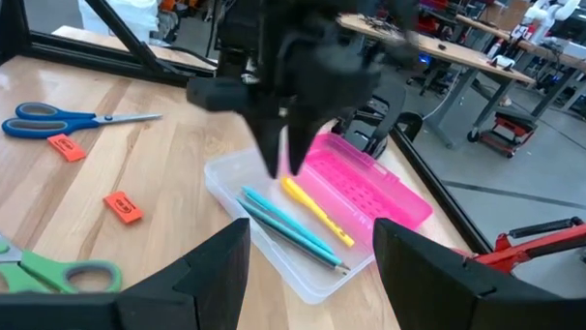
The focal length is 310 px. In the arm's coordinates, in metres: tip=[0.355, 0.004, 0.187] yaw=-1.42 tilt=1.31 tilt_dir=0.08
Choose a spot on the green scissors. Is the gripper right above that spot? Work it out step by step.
Green scissors: pixel (29, 270)
Where the gripper would land: below the picture
Gap right in the picture ≈ -0.179 m
Gap up in the picture ≈ 0.084 m
Picture right, in the arm's axes = (cos(yaw), sin(yaw)) = (cos(-1.42), sin(-1.42)) = (0.150, -0.989)
Picture up, in the arm's axes = (-sin(yaw), cos(yaw)) = (0.989, 0.150)
Move = gap right × picture right + gap up × picture up = -0.179 × (0.150, -0.989) + 0.084 × (0.989, 0.150) = (0.056, 0.190) m
Target = tip + move = (0.355, 0.004) + (0.056, 0.190) = (0.411, 0.194) m
Distance to move = √(0.056² + 0.190²) = 0.198 m
Lined up (within 0.02 m)? 0.198 ≥ 0.02, so no
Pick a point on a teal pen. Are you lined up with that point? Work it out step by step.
Teal pen: pixel (256, 197)
Where the gripper would land: below the picture
Gap right in the picture ≈ 0.003 m
Gap up in the picture ≈ 0.229 m
Picture right, in the arm's axes = (cos(yaw), sin(yaw)) = (cos(-1.42), sin(-1.42)) = (0.150, -0.989)
Picture up, in the arm's axes = (-sin(yaw), cos(yaw)) = (0.989, 0.150)
Move = gap right × picture right + gap up × picture up = 0.003 × (0.150, -0.989) + 0.229 × (0.989, 0.150) = (0.227, 0.031) m
Target = tip + move = (0.355, 0.004) + (0.227, 0.031) = (0.582, 0.035) m
Distance to move = √(0.227² + 0.031²) = 0.229 m
Lined up (within 0.02 m)? 0.229 ≥ 0.02, so no
